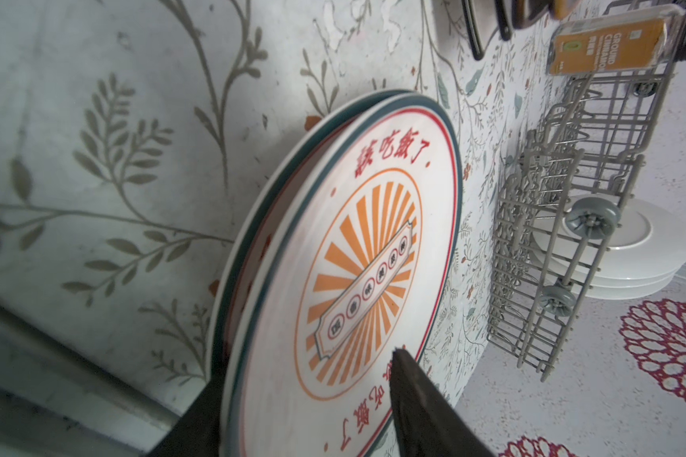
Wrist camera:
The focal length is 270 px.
**Question:** Along the gripper's own up/down axis, how far is the orange sunburst at pixel (x=354, y=269) from the gripper's pointing line (cm)? Return JSON. Positive means down.
**Answer:** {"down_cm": -1.0}

**Question:** I need the approach-axis distance from the fingertips to the orange sunburst at pixel (x=354, y=269). Use cm. Return JSON.
**Answer:** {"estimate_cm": 3.7}

**Question:** Determine the left-right offset of the orange sunburst at pixel (x=354, y=269) from the fingertips. Use cm. Return JSON. Use signs: + is right.
**Answer:** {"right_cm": 1.7}

